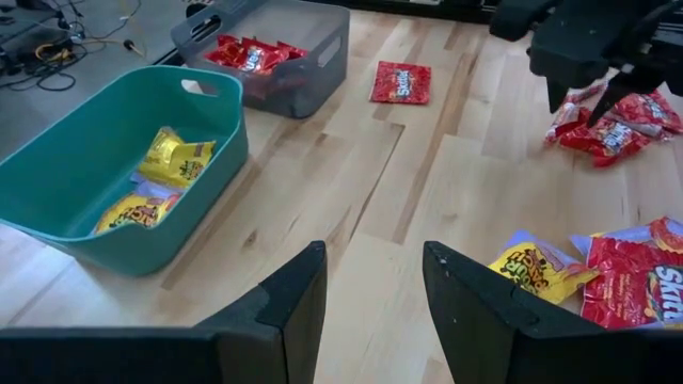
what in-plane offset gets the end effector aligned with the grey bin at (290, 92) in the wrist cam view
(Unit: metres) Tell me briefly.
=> Translate 0.072 metres left and 0.032 metres up.
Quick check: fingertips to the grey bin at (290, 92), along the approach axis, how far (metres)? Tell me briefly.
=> 0.309 metres along the approach axis.
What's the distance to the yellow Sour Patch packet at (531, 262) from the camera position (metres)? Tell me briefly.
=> That's 0.253 metres.
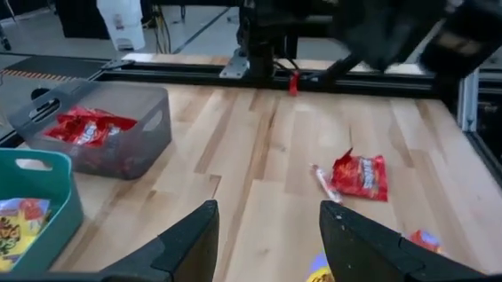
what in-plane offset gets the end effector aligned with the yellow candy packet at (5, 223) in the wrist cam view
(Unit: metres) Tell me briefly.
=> Translate 0.259 metres left and 0.106 metres down.
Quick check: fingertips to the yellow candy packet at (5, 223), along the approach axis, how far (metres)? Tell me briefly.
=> 0.160 metres along the approach axis.
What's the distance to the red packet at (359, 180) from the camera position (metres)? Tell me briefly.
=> That's 0.374 metres.
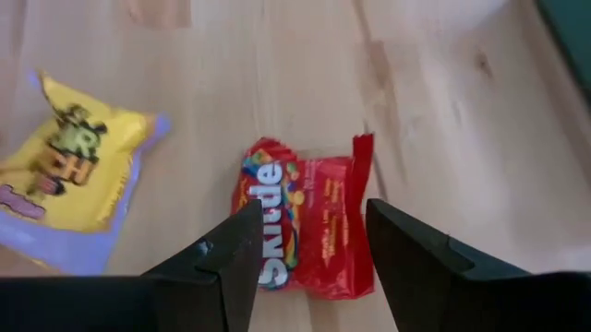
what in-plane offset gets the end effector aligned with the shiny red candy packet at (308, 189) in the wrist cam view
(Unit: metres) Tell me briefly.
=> Translate 0.004 metres left and 0.001 metres up.
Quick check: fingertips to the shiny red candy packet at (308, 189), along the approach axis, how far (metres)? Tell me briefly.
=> 0.021 metres along the approach axis.
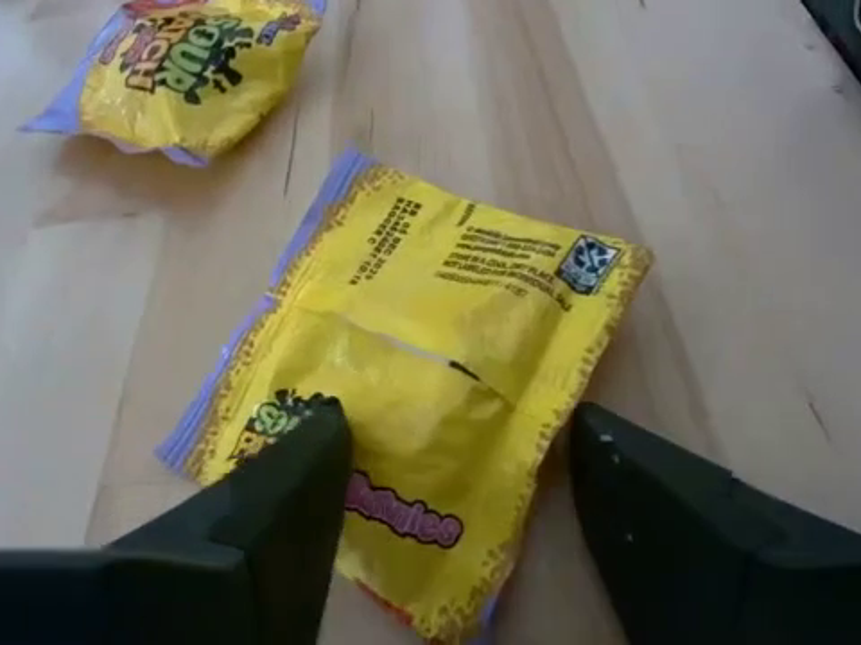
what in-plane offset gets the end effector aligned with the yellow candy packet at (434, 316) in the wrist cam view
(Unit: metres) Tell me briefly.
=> Translate 0.005 metres left and 0.021 metres up.
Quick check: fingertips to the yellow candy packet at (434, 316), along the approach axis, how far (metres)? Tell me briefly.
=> 0.005 metres along the approach axis.
